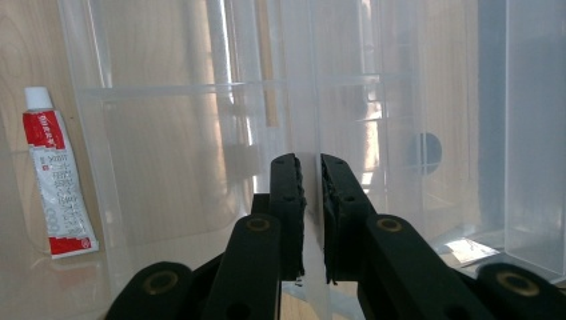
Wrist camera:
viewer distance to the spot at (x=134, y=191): 9.9 in.
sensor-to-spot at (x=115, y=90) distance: 9.5 in.
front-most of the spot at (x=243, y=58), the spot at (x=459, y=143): The spot at (x=243, y=58).
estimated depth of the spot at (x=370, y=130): 12.1 in.
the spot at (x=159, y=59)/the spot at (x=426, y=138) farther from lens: The spot at (x=426, y=138).
